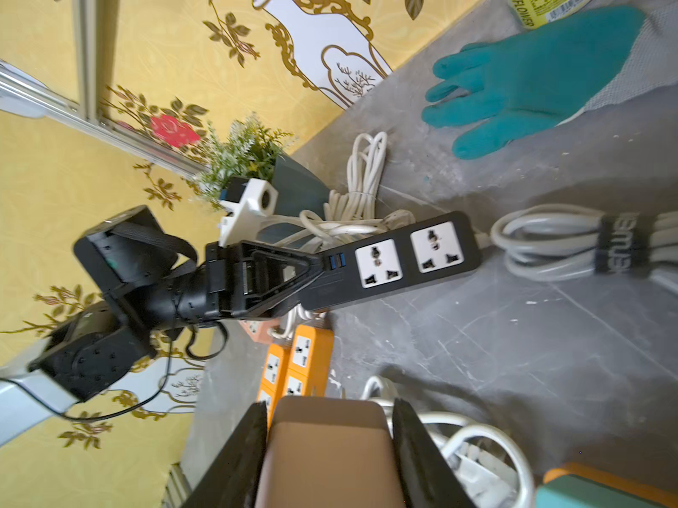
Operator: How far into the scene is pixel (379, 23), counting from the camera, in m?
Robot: about 0.422 m
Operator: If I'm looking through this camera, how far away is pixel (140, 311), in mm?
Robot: about 248 mm
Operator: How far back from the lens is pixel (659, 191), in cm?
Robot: about 19.5 cm
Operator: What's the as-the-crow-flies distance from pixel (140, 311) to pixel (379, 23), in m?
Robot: about 0.468 m
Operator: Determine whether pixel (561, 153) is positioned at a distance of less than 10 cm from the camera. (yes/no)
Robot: no
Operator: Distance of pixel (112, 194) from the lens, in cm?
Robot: about 66.1 cm
